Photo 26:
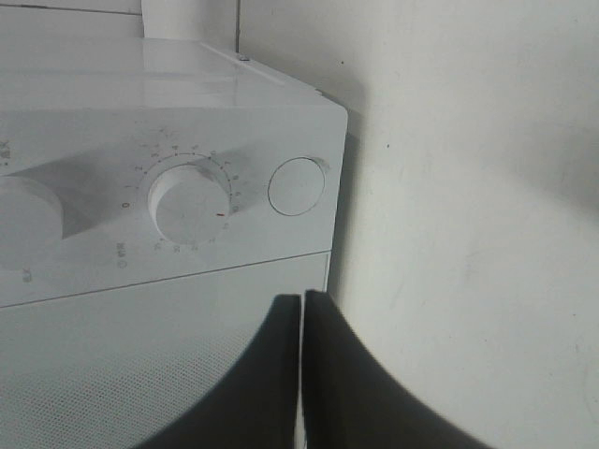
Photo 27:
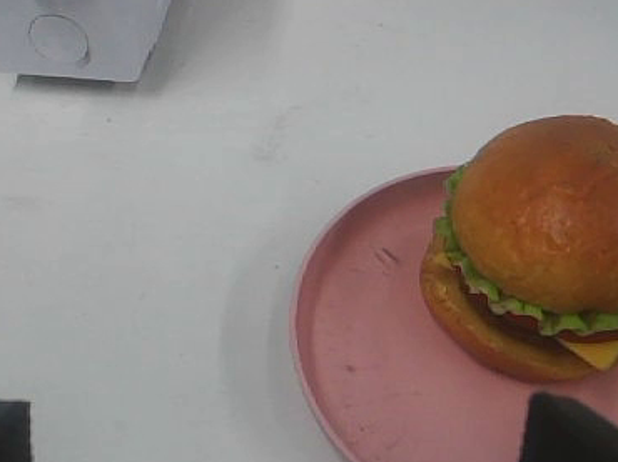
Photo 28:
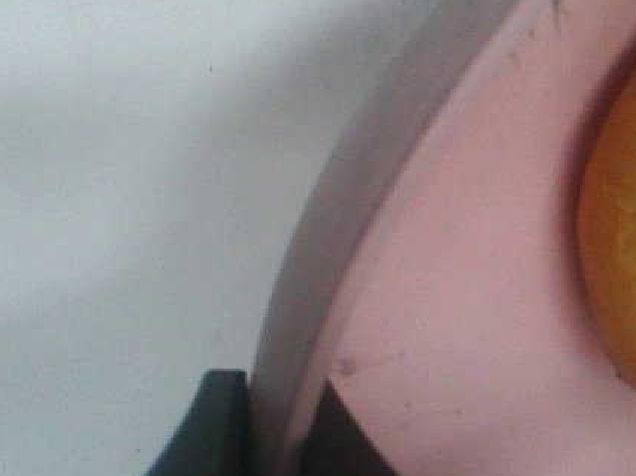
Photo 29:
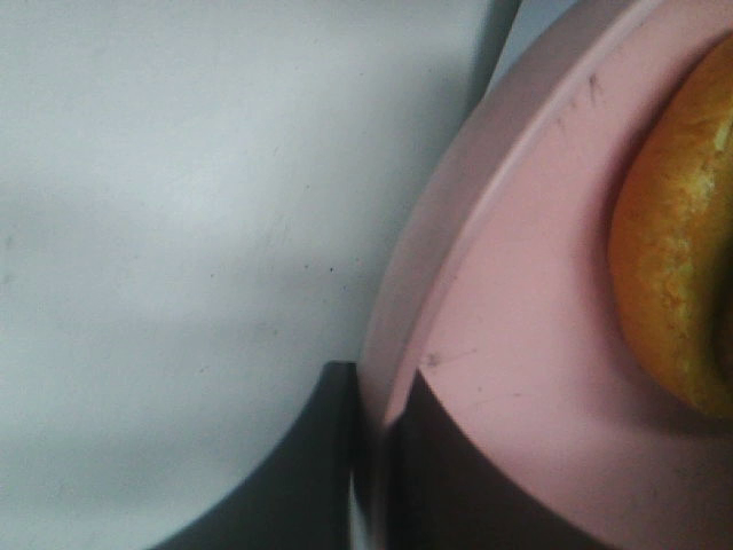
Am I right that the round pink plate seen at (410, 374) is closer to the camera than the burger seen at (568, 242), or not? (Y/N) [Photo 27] N
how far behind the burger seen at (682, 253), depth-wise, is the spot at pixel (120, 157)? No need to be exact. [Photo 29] The spot at pixel (120, 157) sits 5 cm further back.
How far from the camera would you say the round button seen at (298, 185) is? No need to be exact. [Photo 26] About 26 cm from the camera.
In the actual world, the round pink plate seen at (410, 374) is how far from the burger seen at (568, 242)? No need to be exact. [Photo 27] Looks like 10 cm.
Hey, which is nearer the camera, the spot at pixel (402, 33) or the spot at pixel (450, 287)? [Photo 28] The closer one is the spot at pixel (450, 287).
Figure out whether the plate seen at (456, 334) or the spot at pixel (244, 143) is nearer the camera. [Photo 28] The plate seen at (456, 334), I think.
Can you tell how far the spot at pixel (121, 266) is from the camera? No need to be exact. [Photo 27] It's about 45 cm away.
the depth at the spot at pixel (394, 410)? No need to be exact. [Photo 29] I'd say 9 cm.
